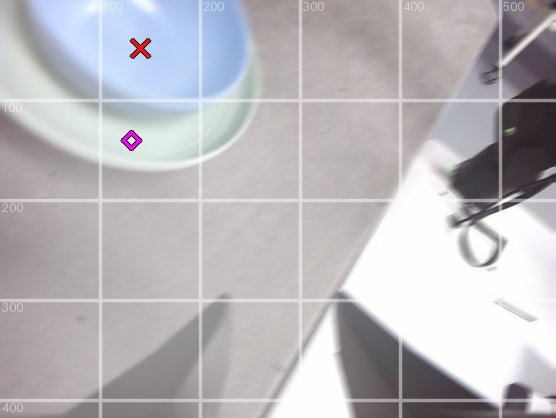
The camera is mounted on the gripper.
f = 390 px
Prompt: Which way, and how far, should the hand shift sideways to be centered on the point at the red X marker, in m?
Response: 0.123m left

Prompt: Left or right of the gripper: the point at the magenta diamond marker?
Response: left

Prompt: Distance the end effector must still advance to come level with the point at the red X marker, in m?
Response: 0.258m

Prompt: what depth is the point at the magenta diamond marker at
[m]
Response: 0.324m

